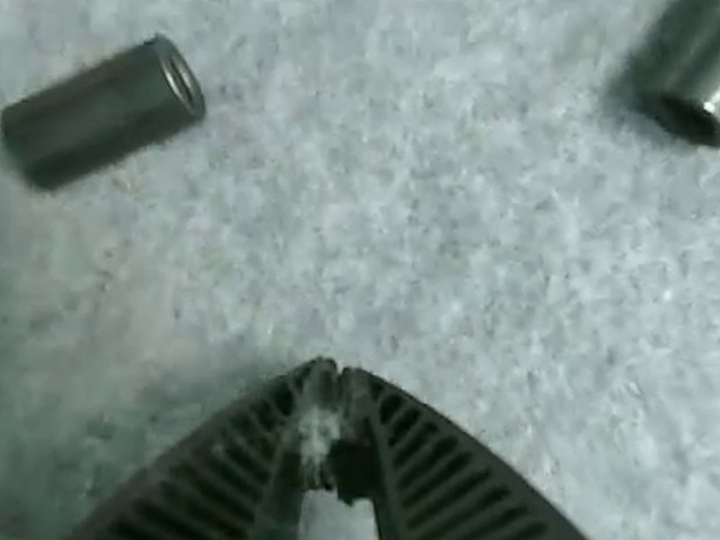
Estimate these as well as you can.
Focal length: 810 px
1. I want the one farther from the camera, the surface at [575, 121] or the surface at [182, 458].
surface at [575, 121]
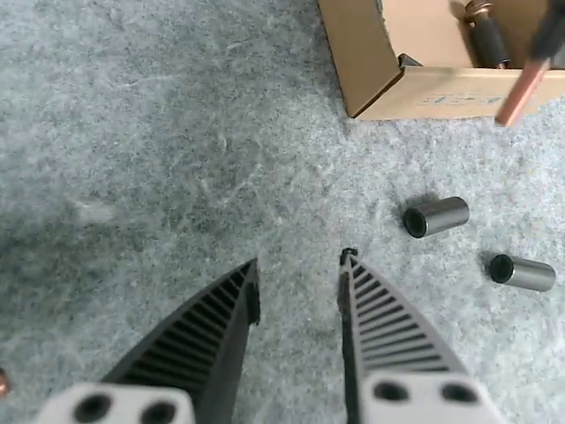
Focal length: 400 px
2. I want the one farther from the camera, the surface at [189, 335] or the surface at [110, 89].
surface at [110, 89]
